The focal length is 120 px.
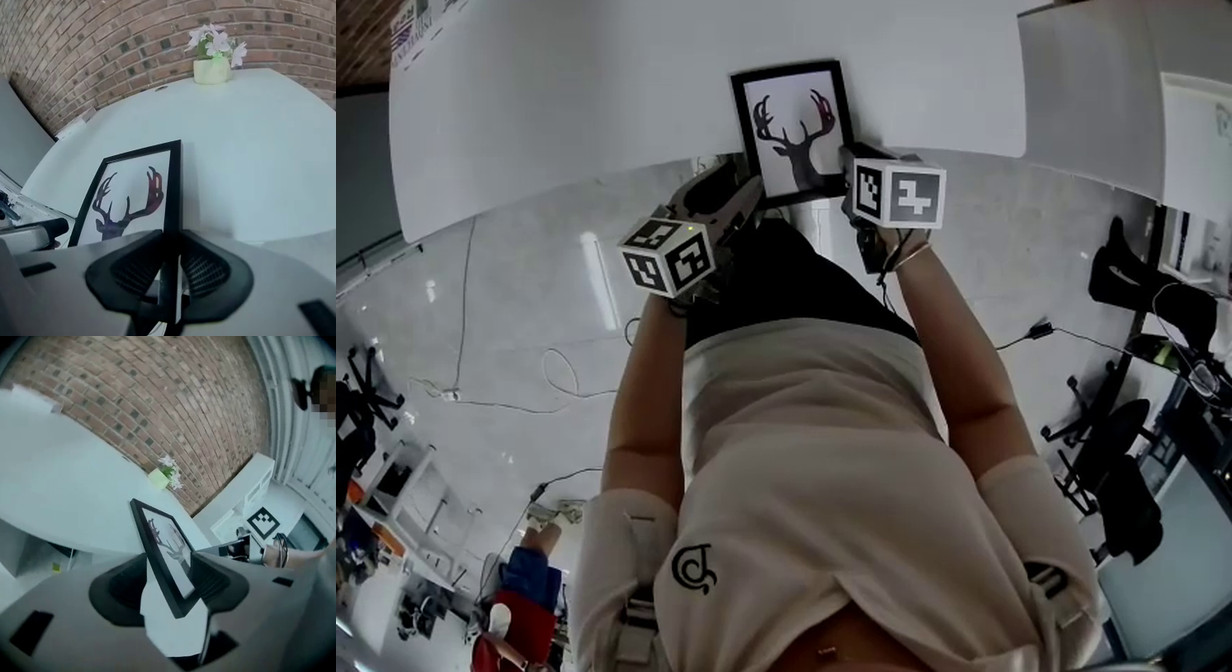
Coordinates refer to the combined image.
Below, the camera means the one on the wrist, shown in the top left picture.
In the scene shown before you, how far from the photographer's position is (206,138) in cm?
19.3

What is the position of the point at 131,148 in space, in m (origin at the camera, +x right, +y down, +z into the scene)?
(-0.076, -0.041, 0.253)

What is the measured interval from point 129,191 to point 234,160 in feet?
0.47

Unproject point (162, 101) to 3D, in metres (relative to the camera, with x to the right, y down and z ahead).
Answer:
(-0.017, -0.208, 0.365)

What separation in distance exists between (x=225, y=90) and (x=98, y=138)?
1.294 ft

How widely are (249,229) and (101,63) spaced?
2.668 ft

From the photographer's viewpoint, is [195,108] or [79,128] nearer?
[195,108]

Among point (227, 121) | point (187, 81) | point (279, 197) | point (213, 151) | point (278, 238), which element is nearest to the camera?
point (278, 238)

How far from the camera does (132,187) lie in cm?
15.8

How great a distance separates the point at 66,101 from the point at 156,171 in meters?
0.96

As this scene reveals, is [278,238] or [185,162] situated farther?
[185,162]

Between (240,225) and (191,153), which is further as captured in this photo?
(191,153)

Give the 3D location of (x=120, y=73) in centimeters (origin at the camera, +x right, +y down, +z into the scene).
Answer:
(-24.4, -47.5, 51.5)

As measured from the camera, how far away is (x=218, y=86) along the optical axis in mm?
323

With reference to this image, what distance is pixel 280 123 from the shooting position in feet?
0.53

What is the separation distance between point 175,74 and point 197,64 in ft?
0.69

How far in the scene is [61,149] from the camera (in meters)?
0.48

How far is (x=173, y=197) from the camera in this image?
0.439ft

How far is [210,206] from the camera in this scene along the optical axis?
12.8 cm

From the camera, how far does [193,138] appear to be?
0.672 feet

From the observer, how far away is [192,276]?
0.261 ft

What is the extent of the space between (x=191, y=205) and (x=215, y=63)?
396 mm

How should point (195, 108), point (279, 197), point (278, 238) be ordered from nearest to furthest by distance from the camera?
point (278, 238) < point (279, 197) < point (195, 108)
